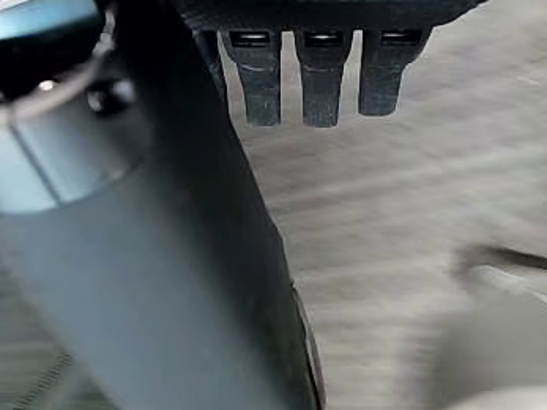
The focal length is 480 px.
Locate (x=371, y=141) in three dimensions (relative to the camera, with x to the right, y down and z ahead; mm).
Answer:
(129, -84, 626)

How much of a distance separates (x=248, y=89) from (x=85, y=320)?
0.100 m

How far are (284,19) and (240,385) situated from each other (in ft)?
0.213

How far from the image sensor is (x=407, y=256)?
600mm

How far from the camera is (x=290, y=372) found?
3.51 inches

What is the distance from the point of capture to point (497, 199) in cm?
55.4

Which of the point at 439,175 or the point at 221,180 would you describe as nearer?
the point at 221,180

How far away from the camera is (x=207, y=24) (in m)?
0.086

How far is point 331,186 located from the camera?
64.9 centimetres

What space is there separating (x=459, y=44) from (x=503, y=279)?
0.957ft

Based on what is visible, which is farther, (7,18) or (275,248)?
(275,248)

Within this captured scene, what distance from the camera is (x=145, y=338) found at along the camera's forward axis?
0.238ft

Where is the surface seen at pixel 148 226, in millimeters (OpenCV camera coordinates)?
(-16, 3, 63)

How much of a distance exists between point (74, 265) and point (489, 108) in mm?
587

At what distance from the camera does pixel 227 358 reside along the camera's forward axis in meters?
0.079

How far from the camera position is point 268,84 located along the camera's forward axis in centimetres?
14.8

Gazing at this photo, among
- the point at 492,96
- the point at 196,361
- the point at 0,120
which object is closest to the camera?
the point at 0,120

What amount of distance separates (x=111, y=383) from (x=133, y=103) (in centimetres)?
4.7

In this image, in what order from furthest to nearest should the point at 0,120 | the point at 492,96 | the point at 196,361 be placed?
the point at 492,96 → the point at 196,361 → the point at 0,120

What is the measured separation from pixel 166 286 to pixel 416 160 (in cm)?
56.8

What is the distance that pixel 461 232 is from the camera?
1.876 ft

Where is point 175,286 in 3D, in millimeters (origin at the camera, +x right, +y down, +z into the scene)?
(-14, 11, 69)
